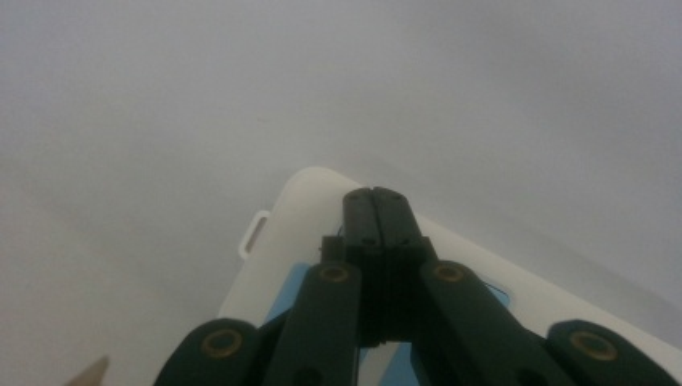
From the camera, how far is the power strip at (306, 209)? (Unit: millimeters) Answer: about 117 mm
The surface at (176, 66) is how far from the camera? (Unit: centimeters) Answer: about 14.8 cm
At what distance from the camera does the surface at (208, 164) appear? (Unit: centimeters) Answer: about 14.7 cm
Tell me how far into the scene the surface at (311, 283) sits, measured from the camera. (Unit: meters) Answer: about 0.069 m
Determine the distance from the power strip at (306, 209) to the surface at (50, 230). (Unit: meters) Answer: about 0.115 m
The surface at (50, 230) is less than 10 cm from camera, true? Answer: no
